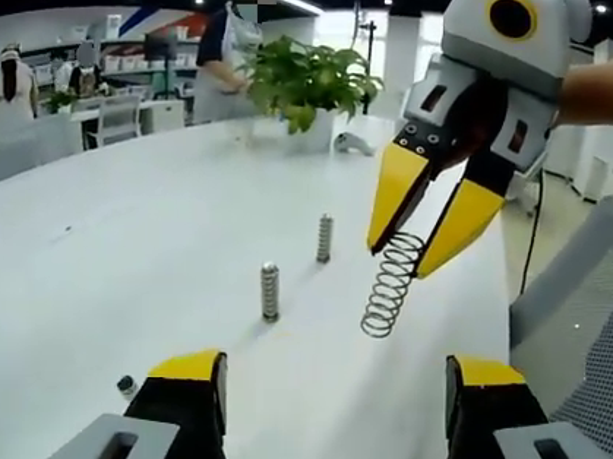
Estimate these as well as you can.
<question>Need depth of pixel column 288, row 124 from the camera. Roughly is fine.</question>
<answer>I'd estimate 78 centimetres.</answer>
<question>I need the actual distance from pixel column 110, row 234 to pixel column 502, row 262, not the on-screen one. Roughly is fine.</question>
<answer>approx 56 centimetres</answer>
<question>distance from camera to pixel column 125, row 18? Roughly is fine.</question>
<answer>Somewhere near 355 centimetres.</answer>
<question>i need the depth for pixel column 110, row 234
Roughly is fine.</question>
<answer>Around 39 centimetres.</answer>
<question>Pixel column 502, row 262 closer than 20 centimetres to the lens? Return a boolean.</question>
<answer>false</answer>
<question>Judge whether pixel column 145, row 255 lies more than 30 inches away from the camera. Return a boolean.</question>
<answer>false</answer>
